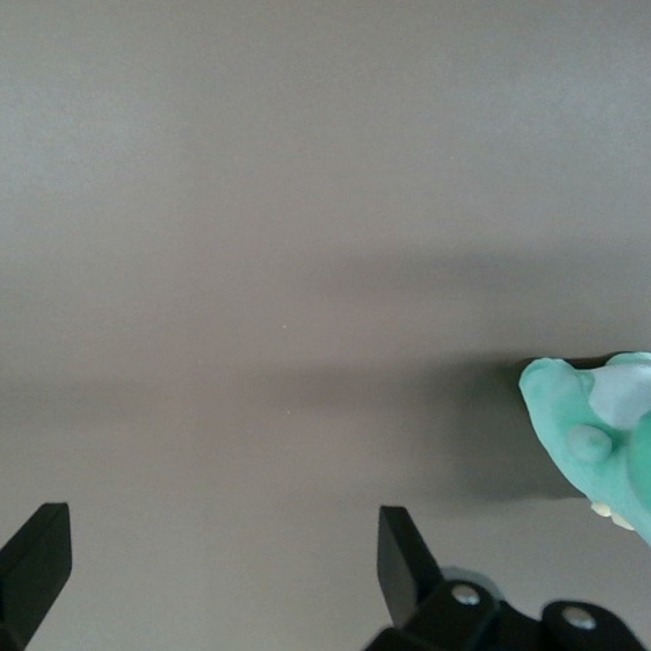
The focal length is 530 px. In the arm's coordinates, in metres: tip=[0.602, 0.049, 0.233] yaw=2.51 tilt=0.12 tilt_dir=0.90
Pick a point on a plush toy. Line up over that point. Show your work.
Plush toy: pixel (615, 421)
Going straight down, the gripper lands at: (247, 333)
Gap right in the image ≈ 0.220 m
Gap up in the image ≈ -0.032 m
Image right, in the arm's axes = (cos(yaw), sin(yaw)) = (cos(2.51), sin(2.51)) = (-0.807, 0.590)
Image up, in the arm's axes = (-sin(yaw), cos(yaw)) = (-0.590, -0.807)
Move = gap right · image right + gap up · image up = 0.220 · (-0.807, 0.590) + (-0.032) · (-0.590, -0.807) = (-0.159, 0.156) m
Goal = tip + move = (0.602, 0.049) + (-0.159, 0.156) = (0.443, 0.205) m
Length of the move = √((-0.159)² + 0.156²) = 0.223 m
Lined up to begin with (within 0.02 m)? 0.223 ≥ 0.02, so no
